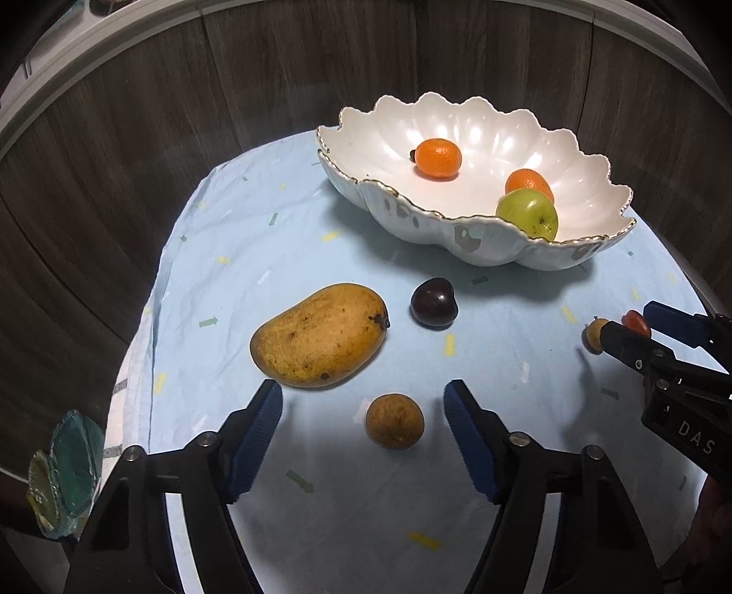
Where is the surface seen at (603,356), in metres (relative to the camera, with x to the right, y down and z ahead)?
(0.163, 0.031, 0.137)

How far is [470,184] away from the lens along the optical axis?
0.243 meters

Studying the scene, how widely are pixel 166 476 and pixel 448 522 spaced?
11.9cm

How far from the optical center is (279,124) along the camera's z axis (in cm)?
39.8

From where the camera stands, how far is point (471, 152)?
0.276 m

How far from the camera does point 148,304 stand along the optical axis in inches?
7.55

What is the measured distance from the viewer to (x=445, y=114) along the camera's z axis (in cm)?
27.1

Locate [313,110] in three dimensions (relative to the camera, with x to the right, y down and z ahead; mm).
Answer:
(-91, -369, 417)

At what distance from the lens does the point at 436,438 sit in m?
0.128

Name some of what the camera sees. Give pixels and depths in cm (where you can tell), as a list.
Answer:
- fat yellow mango (320, 335): 13.2 cm
- light blue cloth (293, 229): 22.5 cm
- green glassy dish (69, 475)
- shiny dark plum (433, 303): 15.4 cm
- small round brown fruit (395, 421): 11.6 cm
- dark wooden wall (293, 69)

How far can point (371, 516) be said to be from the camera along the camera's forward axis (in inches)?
4.20

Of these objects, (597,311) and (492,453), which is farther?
(597,311)

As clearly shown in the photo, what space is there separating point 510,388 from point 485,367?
0.020 meters

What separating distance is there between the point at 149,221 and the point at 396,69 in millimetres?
580

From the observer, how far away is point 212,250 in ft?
0.718

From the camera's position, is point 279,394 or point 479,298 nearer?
point 279,394

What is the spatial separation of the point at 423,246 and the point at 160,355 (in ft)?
0.691

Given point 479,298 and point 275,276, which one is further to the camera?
point 275,276
